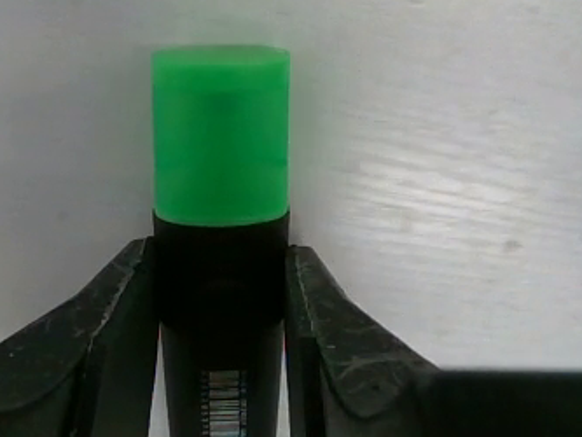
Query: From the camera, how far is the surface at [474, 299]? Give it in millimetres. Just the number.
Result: 160
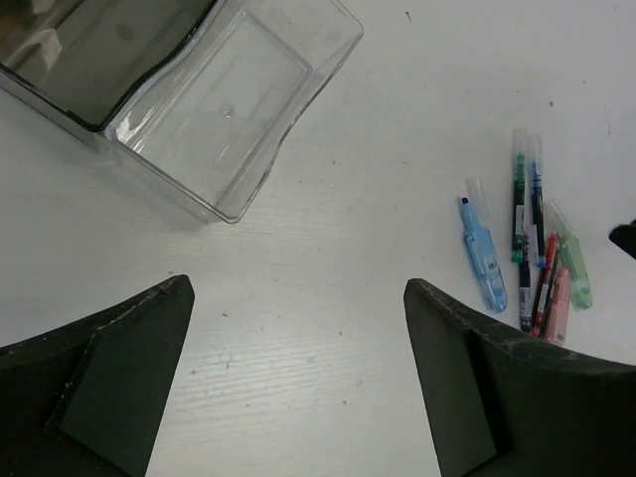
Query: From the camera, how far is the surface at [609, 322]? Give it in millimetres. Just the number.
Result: 464
